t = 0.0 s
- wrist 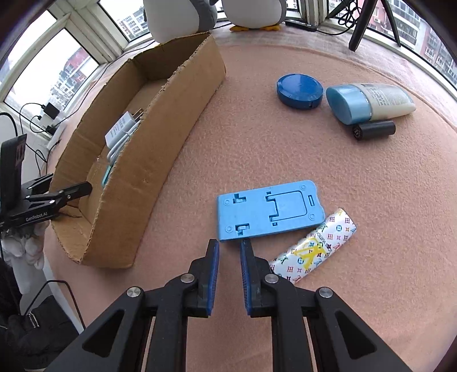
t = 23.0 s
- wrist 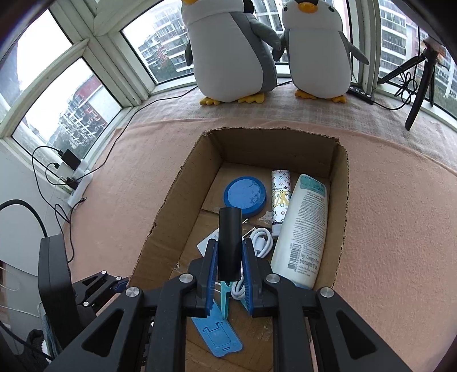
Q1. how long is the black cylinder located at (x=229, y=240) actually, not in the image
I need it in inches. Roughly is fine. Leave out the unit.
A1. 2

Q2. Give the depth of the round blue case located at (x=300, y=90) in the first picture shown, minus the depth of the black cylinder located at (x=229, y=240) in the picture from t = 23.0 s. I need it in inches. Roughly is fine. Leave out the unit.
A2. 1

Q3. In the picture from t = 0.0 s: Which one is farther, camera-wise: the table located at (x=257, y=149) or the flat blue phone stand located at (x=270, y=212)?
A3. table

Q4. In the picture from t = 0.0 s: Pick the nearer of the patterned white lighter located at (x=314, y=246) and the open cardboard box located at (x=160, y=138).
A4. patterned white lighter

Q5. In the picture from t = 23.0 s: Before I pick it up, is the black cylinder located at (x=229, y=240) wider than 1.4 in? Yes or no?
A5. No.

